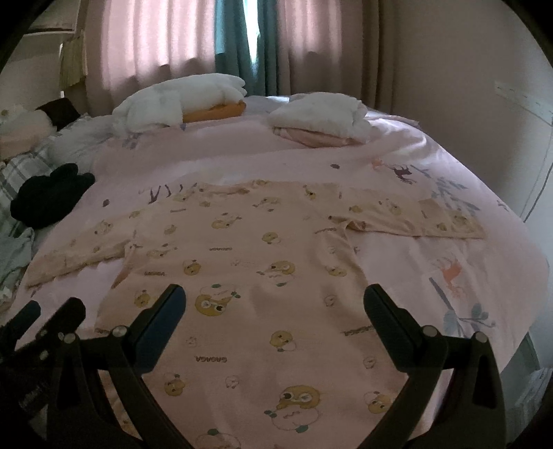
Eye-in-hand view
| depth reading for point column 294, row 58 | 1.020 m |
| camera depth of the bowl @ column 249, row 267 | not in frame |
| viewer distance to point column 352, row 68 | 1.095 m |
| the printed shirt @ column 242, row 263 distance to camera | 0.259 m |
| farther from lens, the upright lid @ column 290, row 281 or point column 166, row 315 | not found |
